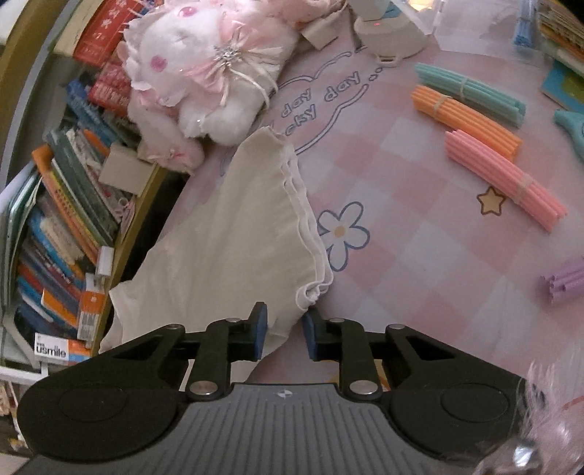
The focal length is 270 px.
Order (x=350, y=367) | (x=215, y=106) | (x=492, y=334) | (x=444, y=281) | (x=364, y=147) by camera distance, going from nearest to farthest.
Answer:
(x=350, y=367), (x=492, y=334), (x=444, y=281), (x=364, y=147), (x=215, y=106)

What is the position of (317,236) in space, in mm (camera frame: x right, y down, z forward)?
(22, -5, 177)

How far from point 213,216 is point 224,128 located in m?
0.086

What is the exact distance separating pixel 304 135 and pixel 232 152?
101 mm

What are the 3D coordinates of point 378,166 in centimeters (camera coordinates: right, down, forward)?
(6.0, -4.8, 15.9)

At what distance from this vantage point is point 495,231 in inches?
4.08

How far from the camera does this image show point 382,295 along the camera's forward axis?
13.9 cm

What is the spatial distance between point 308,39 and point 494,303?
0.266 meters

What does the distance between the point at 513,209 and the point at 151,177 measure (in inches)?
15.57

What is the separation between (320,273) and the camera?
16.3 centimetres

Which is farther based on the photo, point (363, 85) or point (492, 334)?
point (363, 85)

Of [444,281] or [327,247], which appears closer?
[444,281]

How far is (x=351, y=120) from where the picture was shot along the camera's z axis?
0.593 ft

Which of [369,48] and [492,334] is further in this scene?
[369,48]

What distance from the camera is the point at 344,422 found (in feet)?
0.148

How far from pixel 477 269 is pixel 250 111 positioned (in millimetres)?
225

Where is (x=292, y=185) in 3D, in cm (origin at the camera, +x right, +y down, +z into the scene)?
(0.8, -4.2, 19.7)

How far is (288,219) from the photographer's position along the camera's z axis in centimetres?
19.3

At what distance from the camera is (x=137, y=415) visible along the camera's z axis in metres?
0.043

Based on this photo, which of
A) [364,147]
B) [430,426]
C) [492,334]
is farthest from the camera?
[364,147]

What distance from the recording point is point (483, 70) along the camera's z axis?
0.112 meters

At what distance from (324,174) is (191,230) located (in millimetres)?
176

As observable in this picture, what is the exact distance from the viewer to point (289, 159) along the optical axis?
0.208m
